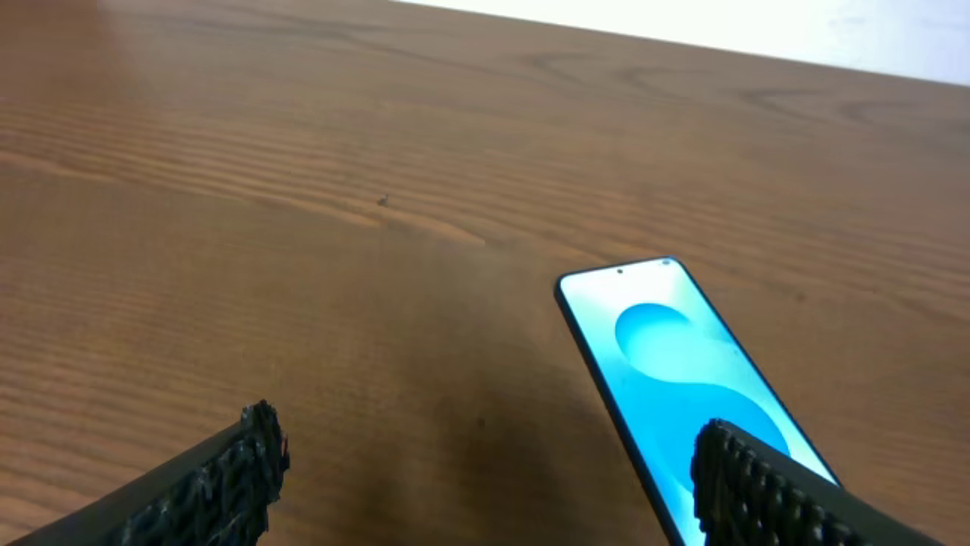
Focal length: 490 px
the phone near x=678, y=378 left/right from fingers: Right by 8.6 centimetres
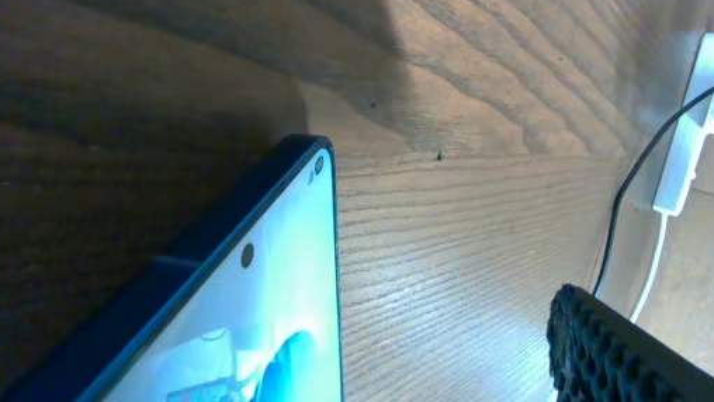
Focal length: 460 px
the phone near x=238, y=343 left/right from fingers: Left by 2.4 centimetres
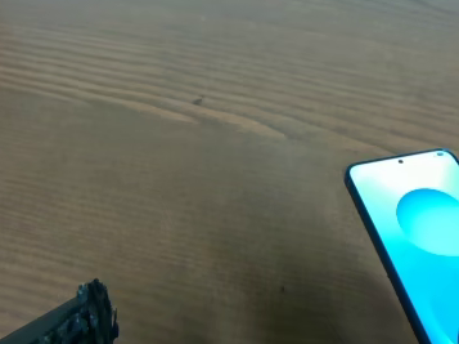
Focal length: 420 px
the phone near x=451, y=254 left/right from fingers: Right by 8.7 centimetres
